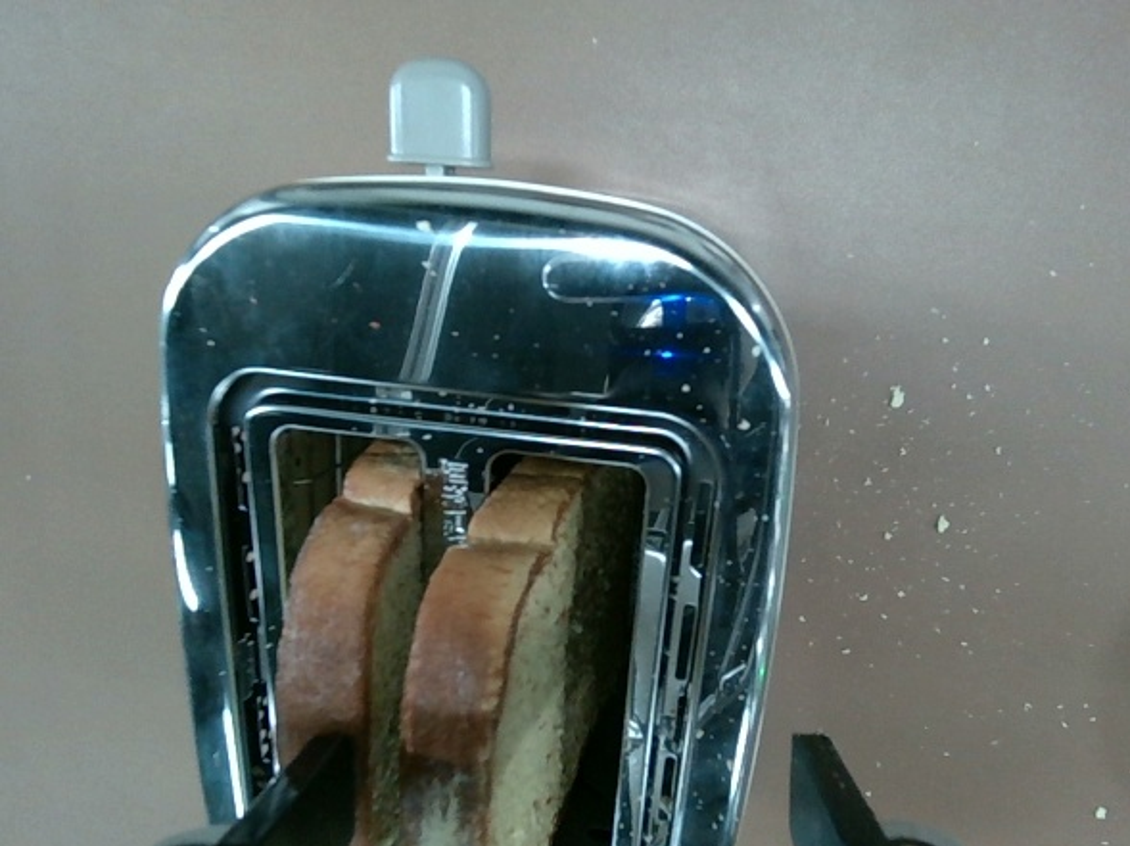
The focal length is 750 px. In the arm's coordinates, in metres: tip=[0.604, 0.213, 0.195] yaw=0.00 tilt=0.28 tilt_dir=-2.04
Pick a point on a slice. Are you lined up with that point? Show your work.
Slice: at (355, 580)
Going straight down, the gripper lands at: (588, 694)
Error right in the picture ~ -0.040 m
Error up in the picture ~ 0.045 m
Picture right, in the arm's axes = (cos(yaw), sin(yaw)) = (cos(0.00), sin(0.00)) = (1.000, 0.000)
Picture up, in the arm's axes = (-sin(yaw), cos(yaw)) = (0.000, 1.000)
Move = error right * picture right + error up * picture up = -0.040 * (1.000, 0.000) + 0.045 * (0.000, 1.000) = (-0.040, 0.045) m
Target = tip + move = (0.604, 0.213) + (-0.040, 0.045) = (0.564, 0.258) m
Distance to move = sqrt((-0.040)**2 + 0.045**2) = 0.060 m
Lined up (within 0.02 m)? 0.060 >= 0.02, so no
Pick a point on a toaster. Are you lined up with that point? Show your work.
Toaster: at (484, 321)
Going straight down, the gripper lands at: (588, 694)
Error right in the picture ~ -0.018 m
Error up in the picture ~ 0.092 m
Picture right, in the arm's axes = (cos(yaw), sin(yaw)) = (cos(0.00), sin(0.00)) = (1.000, 0.000)
Picture up, in the arm's axes = (-sin(yaw), cos(yaw)) = (0.000, 1.000)
Move = error right * picture right + error up * picture up = -0.018 * (1.000, 0.000) + 0.092 * (0.000, 1.000) = (-0.018, 0.092) m
Target = tip + move = (0.604, 0.213) + (-0.018, 0.092) = (0.586, 0.305) m
Distance to move = sqrt((-0.018)**2 + 0.092**2) = 0.094 m
Lined up (within 0.02 m)? 0.094 >= 0.02, so no
